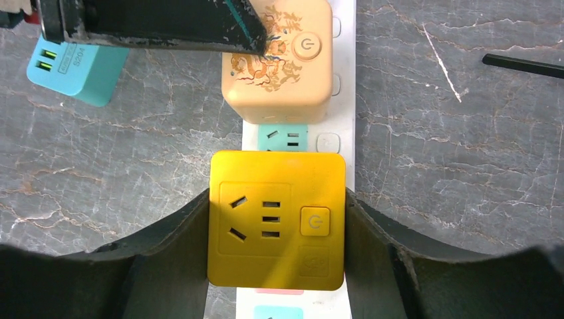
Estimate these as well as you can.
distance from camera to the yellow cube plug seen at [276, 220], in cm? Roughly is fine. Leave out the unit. 12
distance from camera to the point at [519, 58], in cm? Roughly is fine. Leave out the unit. 22
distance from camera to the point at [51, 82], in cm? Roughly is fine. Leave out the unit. 21
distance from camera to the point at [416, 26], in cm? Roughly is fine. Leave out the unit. 23
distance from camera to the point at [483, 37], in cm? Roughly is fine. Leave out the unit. 22
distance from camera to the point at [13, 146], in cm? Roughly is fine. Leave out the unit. 25
